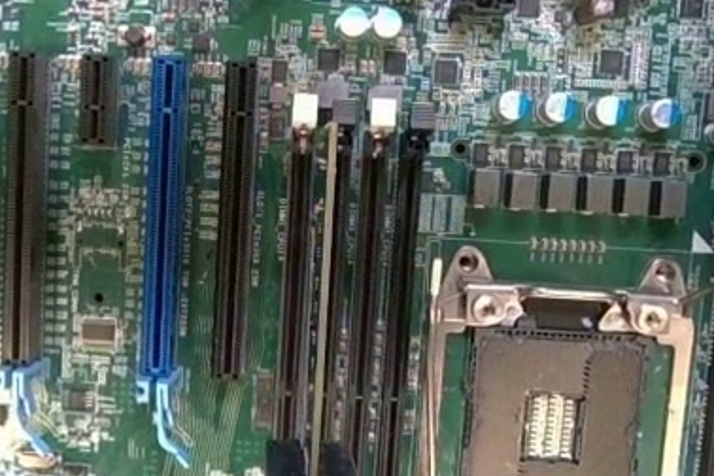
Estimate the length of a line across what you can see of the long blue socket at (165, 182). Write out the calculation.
Actual span ≈ 9.0 cm
Endpoints: (157, 382), (171, 56)
Span in the image = √((171 − 157)² + (382 − 56)²) = 326 px
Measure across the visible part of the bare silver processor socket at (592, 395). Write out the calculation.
Actual span ≈ 6.3 cm
Endpoints: (467, 388), (684, 401)
Span in the image = √((684 − 467)² + (401 − 388)²) = 217 px
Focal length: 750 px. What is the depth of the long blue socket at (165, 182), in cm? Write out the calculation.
Depth = focal length × actual span ÷ span in the image = 750 × 9.0 ÷ 326 = 20.7 cm
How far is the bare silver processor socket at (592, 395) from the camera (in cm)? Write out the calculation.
Depth = focal length × actual span ÷ span in the image = 750 × 6.3 ÷ 217 = 21.8 cm
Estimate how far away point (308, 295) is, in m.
0.21
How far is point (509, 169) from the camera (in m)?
0.21
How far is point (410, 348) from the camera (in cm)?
21.4
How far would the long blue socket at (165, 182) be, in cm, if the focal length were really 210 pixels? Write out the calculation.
Depth = focal length × actual span ÷ span in the image = 210 × 9.0 ÷ 326 = 5.8 cm
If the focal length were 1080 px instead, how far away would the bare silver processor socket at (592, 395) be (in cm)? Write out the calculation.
Depth = focal length × actual span ÷ span in the image = 1080 × 6.3 ÷ 217 = 31.4 cm
